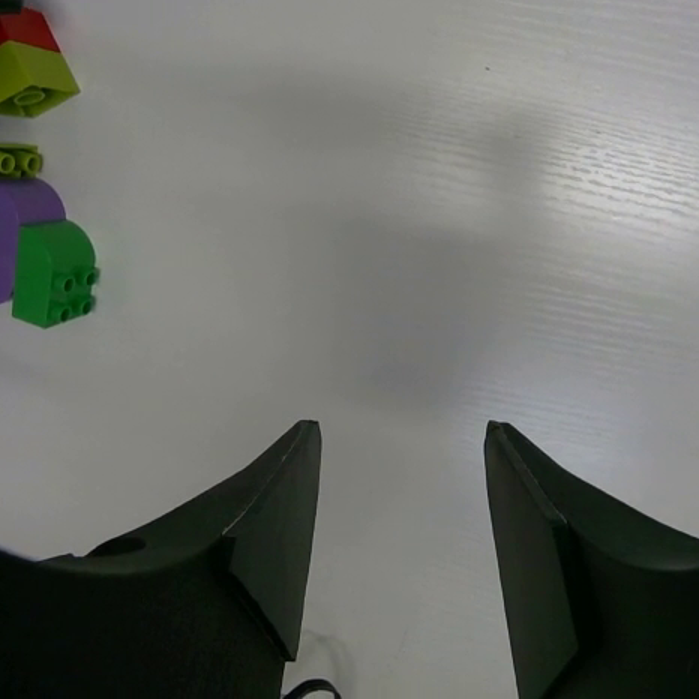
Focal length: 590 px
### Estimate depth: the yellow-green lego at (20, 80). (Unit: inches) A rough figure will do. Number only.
10

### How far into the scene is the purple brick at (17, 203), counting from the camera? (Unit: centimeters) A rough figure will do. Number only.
28

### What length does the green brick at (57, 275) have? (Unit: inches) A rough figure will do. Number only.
2

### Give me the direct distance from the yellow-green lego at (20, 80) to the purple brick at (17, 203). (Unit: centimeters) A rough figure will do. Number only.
6

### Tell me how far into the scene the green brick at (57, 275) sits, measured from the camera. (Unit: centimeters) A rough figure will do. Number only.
29

